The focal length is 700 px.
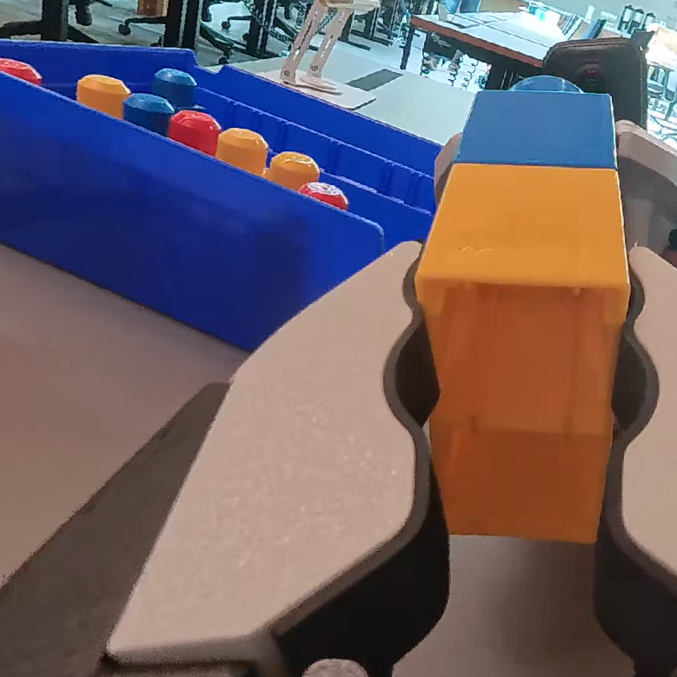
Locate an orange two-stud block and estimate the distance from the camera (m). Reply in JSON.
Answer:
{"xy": [521, 377], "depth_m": 0.110}

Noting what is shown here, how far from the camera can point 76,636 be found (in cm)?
7.2

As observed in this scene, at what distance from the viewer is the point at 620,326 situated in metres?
0.100

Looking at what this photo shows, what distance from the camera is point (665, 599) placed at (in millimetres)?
63

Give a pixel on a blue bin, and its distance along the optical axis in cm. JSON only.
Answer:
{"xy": [128, 196], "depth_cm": 40.4}

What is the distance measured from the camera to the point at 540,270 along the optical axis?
0.101 metres

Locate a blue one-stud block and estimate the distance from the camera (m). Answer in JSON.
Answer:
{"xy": [538, 129], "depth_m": 0.134}

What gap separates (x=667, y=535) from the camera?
0.066m

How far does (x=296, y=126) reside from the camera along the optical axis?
56.3 centimetres
